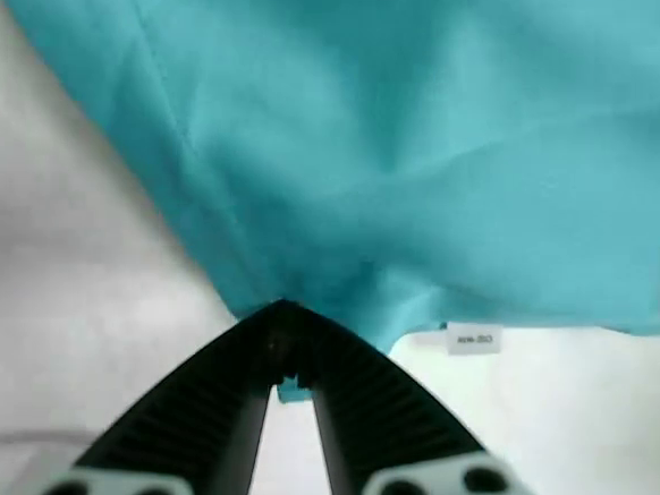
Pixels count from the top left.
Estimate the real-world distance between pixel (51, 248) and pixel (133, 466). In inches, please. 3.0 in
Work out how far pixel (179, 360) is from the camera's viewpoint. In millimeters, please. 148 mm
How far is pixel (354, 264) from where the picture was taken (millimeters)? 130 mm
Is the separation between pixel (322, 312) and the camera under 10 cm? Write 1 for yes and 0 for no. 0
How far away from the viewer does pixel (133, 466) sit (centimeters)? 7.9 cm
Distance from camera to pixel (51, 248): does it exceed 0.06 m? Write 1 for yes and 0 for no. 1
